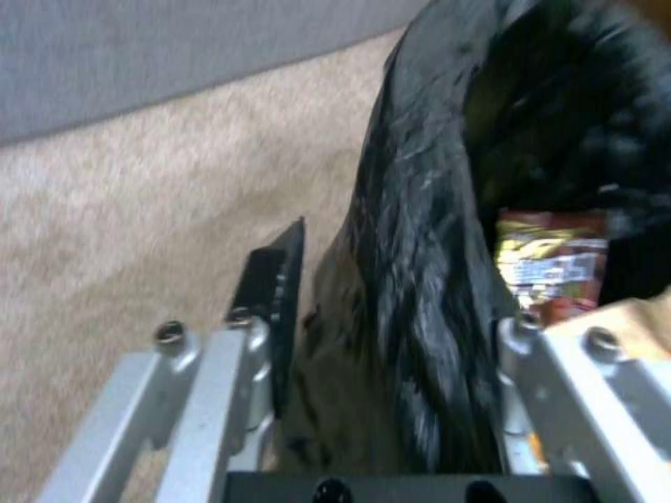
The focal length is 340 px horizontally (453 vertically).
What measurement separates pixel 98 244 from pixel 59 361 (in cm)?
8.5

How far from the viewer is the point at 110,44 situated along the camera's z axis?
0.32 metres

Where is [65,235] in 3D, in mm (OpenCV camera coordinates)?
(-248, -10, 316)

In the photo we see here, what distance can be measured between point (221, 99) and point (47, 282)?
24.8 cm

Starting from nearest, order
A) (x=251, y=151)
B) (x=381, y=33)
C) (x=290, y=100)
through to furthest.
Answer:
(x=251, y=151), (x=290, y=100), (x=381, y=33)

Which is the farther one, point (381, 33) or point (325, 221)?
point (381, 33)

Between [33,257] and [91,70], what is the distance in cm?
13.9

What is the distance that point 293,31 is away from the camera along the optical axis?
474 mm

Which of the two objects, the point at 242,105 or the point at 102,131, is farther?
the point at 242,105

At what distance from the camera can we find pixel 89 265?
1.033ft

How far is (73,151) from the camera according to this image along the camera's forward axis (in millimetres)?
347

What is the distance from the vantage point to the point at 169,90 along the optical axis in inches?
15.81

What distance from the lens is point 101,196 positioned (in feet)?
1.12

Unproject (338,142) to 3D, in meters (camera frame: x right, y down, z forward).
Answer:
(0.008, -0.118, 0.501)

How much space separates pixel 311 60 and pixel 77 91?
1.057 ft

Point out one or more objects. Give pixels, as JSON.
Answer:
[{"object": "red-and-yellow snack packet", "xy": [551, 261]}, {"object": "liner-covered wall", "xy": [419, 293]}]

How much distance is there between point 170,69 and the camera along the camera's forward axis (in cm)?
38.3

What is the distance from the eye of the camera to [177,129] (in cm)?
40.4
